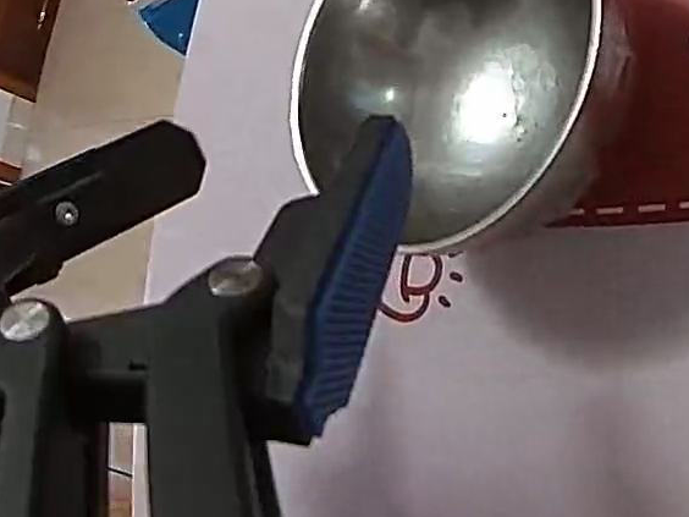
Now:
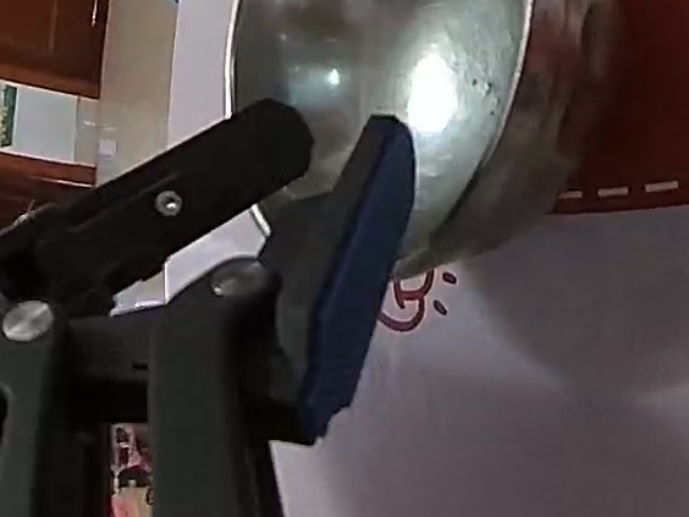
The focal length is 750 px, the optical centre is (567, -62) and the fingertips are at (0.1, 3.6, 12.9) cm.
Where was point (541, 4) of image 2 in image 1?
[600, 54]
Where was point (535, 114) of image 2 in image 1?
[580, 140]
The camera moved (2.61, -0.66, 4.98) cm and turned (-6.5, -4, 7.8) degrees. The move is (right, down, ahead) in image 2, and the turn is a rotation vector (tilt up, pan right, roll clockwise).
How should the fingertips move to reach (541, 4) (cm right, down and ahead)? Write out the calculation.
Match in image 1: (600, 54)
Lens distortion: small
Corrected for the turn = (600, 54) rotated by (6.5, 4, -7.8) degrees = (662, -40)
Parallax in x = 662 - 541 = 121 px
Pixels from centre = 662 - 567 = 95 px
Depth = (focal length * move right - pixels from centre * move ahead) / parallax = (750 * 2.61 - 95 * 4.98) / 121 = (1957.5 - 473.1) / 121 = 1484.4 / 121 = 12.3 cm
Right of the camera = (x - centre x) * depth / focal length = (541 - 567) * 12.3 / 750 = -0.4 cm
Down from the camera = (y - centre y) * depth / focal length = (4 - (-62)) * 12.3 / 750 = 1.1 cm
From the fingertips = (right, down, depth) - fingertips = (-0.4, 1.1, 12.3) - (0.1, 3.6, 12.9) = (-0.5, -2.5, -0.6) cm
Would the fingertips close on that exact spot? no
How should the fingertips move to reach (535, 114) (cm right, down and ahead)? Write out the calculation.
Match in image 1: (580, 140)
Lens distortion: small
Corrected for the turn = (580, 140) rotated by (6.5, 4, -7.8) degrees = (653, 45)
Parallax in x = 653 - 535 = 118 px
Pixels from centre = 653 - 567 = 86 px
Depth = (focal length * move right - pixels from centre * move ahead) / parallax = (750 * 2.61 - 86 * 4.98) / 118 = (1957.5 - 428.28) / 118 = 1529.22 / 118 = 13.0 cm
Right of the camera = (x - centre x) * depth / focal length = (535 - 567) * 13.0 / 750 = -0.6 cm
Down from the camera = (y - centre y) * depth / focal length = (114 - (-62)) * 13.0 / 750 = 3.1 cm
From the fingertips = (right, down, depth) - fingertips = (-0.6, 3.1, 13.0) - (0.1, 3.6, 12.9) = (-0.7, -0.5, 0.1) cm
Would the fingertips close on that exact spot? yes
